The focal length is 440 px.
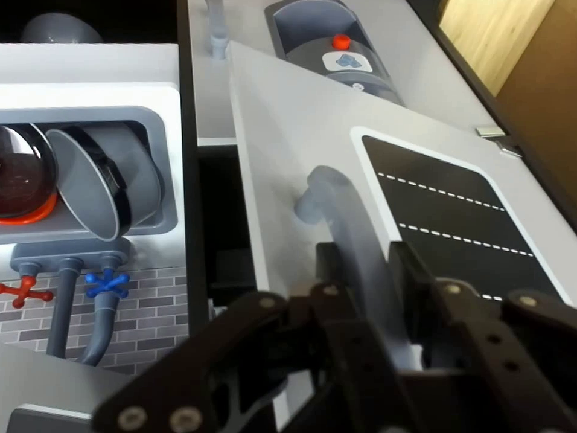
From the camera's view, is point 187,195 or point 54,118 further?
point 54,118

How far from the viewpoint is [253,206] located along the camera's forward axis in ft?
0.613

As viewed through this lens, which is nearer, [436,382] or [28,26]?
[436,382]

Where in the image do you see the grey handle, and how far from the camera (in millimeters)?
(354, 225), 164 millimeters

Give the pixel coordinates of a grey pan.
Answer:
[81,186]

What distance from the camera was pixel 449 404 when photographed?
0.088m

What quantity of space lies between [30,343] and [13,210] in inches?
6.59

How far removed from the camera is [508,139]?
15.63 inches

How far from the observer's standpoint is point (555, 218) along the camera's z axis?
1.100 ft

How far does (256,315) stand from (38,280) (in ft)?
1.649

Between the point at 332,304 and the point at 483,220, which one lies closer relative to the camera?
the point at 332,304

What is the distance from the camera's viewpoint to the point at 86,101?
390mm

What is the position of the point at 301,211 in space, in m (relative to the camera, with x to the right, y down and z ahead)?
(0.006, -0.002, 0.196)

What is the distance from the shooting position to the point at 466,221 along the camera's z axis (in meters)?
0.266

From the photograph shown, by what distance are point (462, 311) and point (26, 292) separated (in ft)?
1.653

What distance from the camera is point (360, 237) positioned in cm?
16.0

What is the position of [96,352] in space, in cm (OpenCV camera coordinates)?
(-18.4, 13.1, 42.3)

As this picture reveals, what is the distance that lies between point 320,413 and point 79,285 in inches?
20.02

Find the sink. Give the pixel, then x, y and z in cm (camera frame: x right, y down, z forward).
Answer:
(9, 237), at (-31.7, 2.3, 50.2)

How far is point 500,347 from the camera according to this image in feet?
0.313
